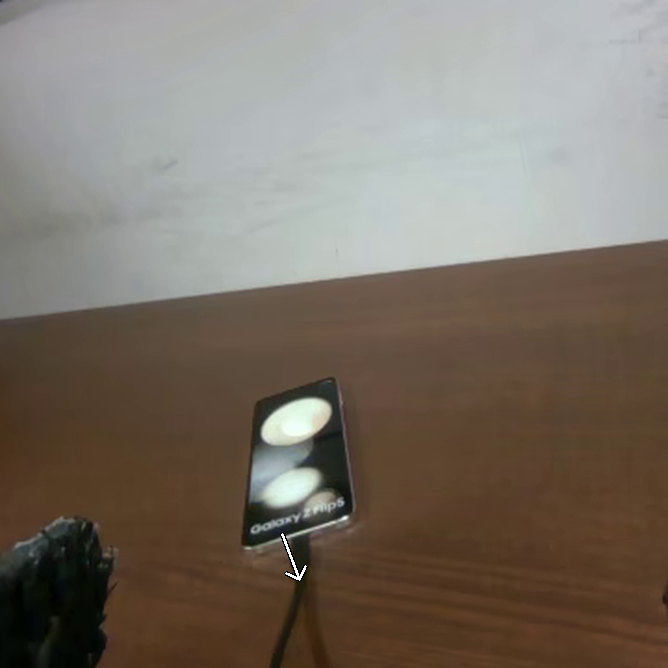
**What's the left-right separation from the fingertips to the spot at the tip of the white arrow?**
left by 2.1 inches

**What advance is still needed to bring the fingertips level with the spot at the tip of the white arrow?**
6.8 inches

